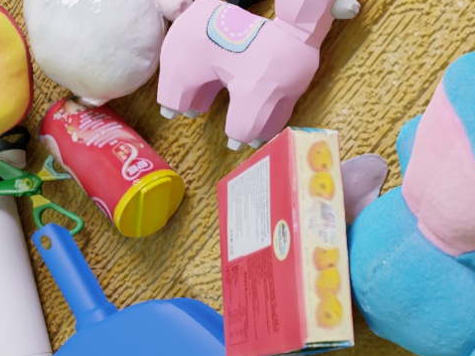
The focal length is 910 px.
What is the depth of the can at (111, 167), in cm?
76.3
